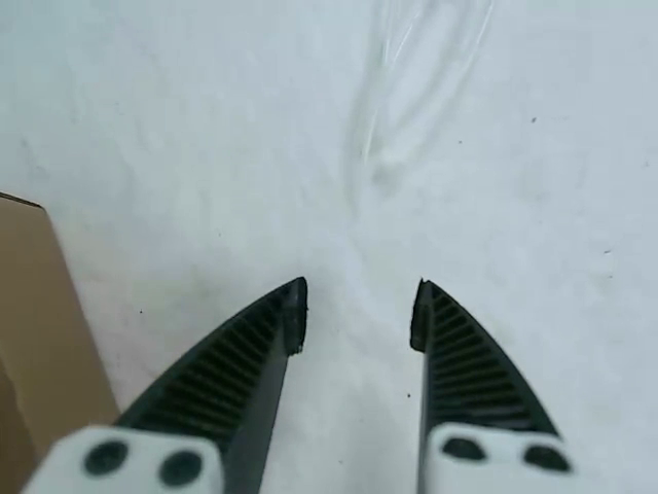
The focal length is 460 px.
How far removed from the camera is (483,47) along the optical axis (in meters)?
0.196

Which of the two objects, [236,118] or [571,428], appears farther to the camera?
[236,118]

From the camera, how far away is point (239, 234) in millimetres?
191

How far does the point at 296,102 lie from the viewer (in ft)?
0.651

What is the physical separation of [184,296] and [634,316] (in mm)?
174

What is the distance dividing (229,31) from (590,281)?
0.183m

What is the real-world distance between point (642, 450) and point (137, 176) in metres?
0.224

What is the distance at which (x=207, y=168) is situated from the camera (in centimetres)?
19.7

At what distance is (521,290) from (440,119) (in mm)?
76

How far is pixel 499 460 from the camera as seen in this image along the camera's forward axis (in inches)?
2.85

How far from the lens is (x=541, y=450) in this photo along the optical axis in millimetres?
75

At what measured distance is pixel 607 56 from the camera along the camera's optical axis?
0.191m

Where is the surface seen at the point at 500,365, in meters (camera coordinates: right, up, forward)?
(0.034, -0.025, 0.098)

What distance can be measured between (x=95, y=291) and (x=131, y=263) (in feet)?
0.061

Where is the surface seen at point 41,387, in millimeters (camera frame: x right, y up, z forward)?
(-95, -45, 148)

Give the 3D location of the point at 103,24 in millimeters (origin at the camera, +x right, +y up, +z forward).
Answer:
(-108, 102, 212)

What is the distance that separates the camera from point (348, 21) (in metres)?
0.202

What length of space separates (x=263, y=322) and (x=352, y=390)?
0.246 ft

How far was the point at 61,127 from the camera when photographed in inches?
8.10
